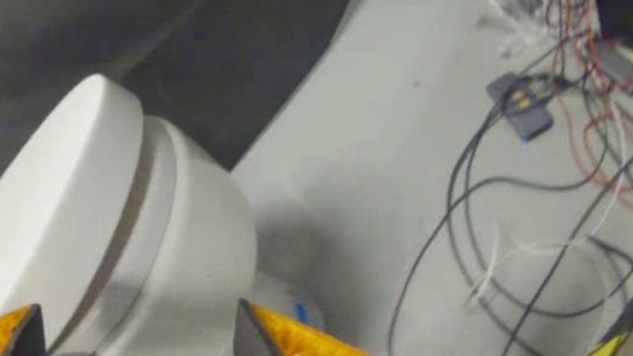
depth of point x=343, y=55 relative to point x=394, y=118, how much more
a: 14 centimetres b: 39 centimetres c: 23 centimetres
a
For the log: distance between point x=343, y=55 and point x=439, y=135?
a: 20 centimetres b: 31 centimetres c: 13 centimetres
b
Distance of point x=412, y=148 from camera < 100 centimetres?
a: No b: Yes
b
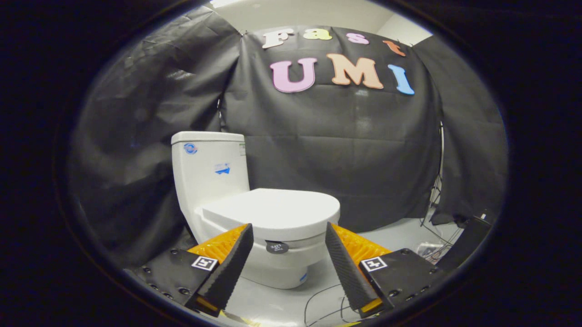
depth of point x=251, y=121 relative to the white toilet at x=214, y=182, how much more
a: 76 centimetres b: 16 centimetres c: 35 centimetres d: 163 centimetres
c
For the log: distance between the pale floor at x=400, y=236 and the white toilet at x=214, y=182?
a: 266 centimetres b: 63 centimetres c: 165 centimetres d: 102 centimetres
d
Distance of the pale floor at x=400, y=236 from camera < 29 centimetres?
a: Yes b: No
b
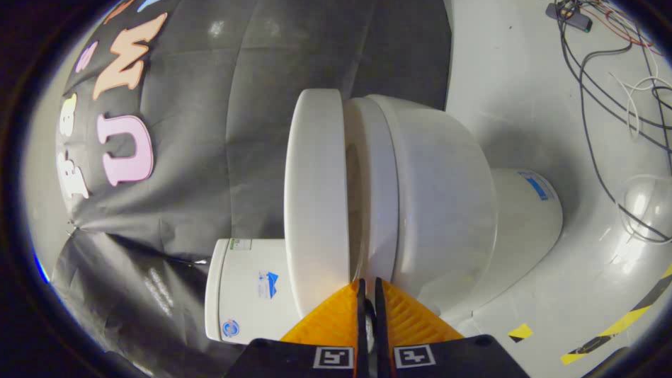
For the log: distance between the cistern at x=246, y=291 and the black cloth wall at x=231, y=107?
a: 110 centimetres b: 430 centimetres c: 217 centimetres d: 55 centimetres
d
Distance of the black cloth wall at x=231, y=107 from camera < 100 centimetres?
a: Yes b: No
a
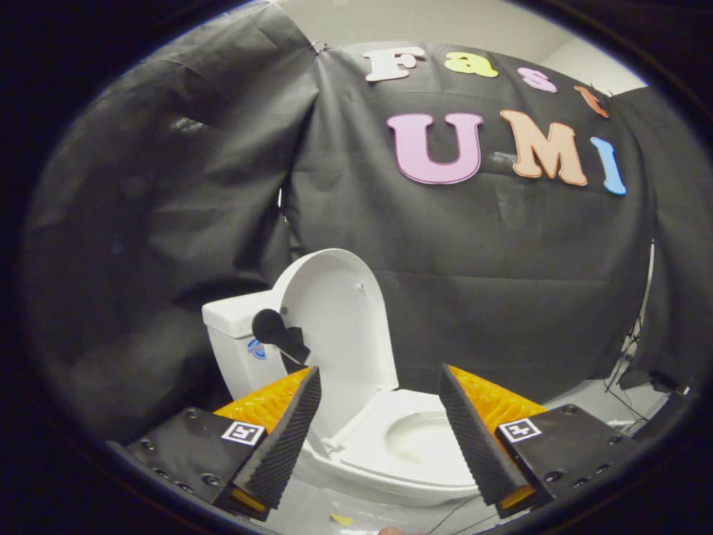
For the log: distance between the white tank at x=229, y=315 and point x=571, y=235?
a: 426 centimetres b: 94 centimetres c: 200 centimetres
b
Distance of the white tank at x=229, y=315 from camera < 40 centimetres?
a: No b: Yes
b
